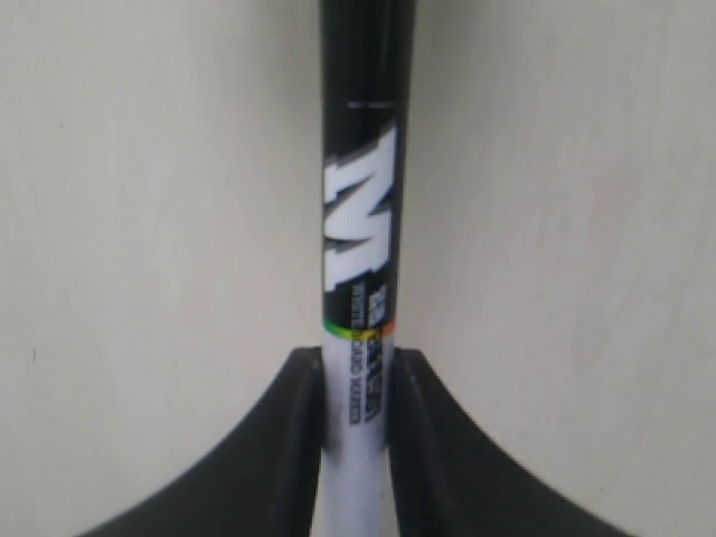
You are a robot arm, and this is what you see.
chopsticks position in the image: Chopsticks not found.
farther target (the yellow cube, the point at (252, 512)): Yellow cube not visible.
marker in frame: 1.
